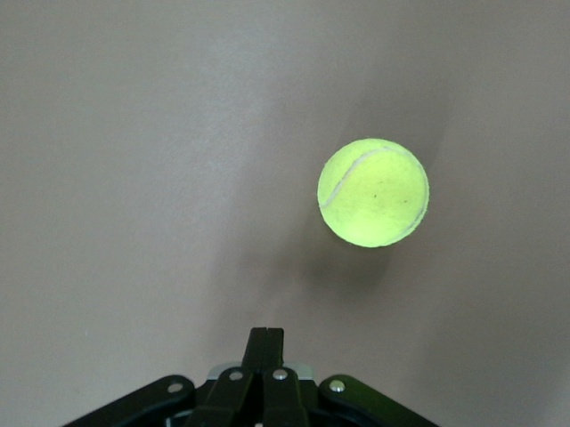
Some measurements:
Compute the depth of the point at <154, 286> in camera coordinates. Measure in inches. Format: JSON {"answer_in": 9}
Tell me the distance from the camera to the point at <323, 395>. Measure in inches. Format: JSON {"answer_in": 4}
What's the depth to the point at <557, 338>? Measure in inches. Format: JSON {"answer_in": 9}
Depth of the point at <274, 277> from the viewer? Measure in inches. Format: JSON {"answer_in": 9}
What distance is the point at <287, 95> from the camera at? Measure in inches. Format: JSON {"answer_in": 9}
